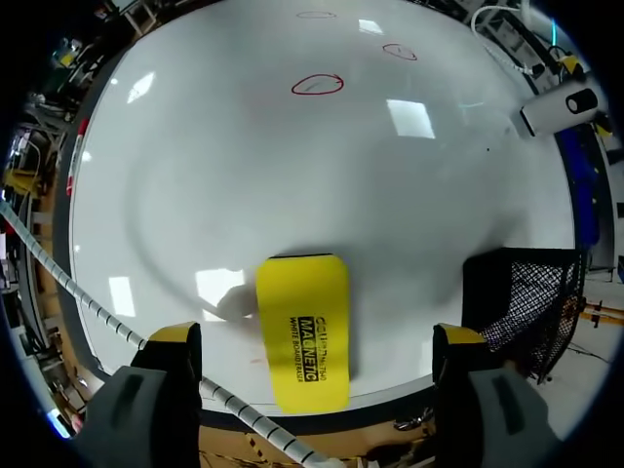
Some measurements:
Query: What depth would a depth sensor at the camera report for point (151, 326)? Tell me briefly.
Result: The range from the camera to point (151, 326) is 12.4cm.
Query: So how far is point (337, 226) from point (314, 405)? Tell me briefly.
Result: The straight-line distance between point (337, 226) and point (314, 405) is 12.3cm.
Query: Estimate depth: point (314, 405). Tell me briefly.
Result: Point (314, 405) lies at roughly 10.3cm from the camera.
Query: Estimate the camera's range to point (438, 252). Tell me briefly.
Result: The z-distance from the camera to point (438, 252) is 13.7cm.
Query: depth of point (286, 137)
Tell me briefly.
Result: Measured from the camera, point (286, 137) is 13.4cm away.
Query: Tell me the distance from the camera to point (170, 292). Tell me briefly.
Result: Point (170, 292) has a depth from the camera of 12.6cm.
Query: Is point (337, 226) at less than 27cm from the camera? Write 1 for yes and 0 for no.
Result: 1
Query: what is distance of point (449, 179) to the camera
Tell me briefly.
Result: The camera is separated from point (449, 179) by 13.9cm.
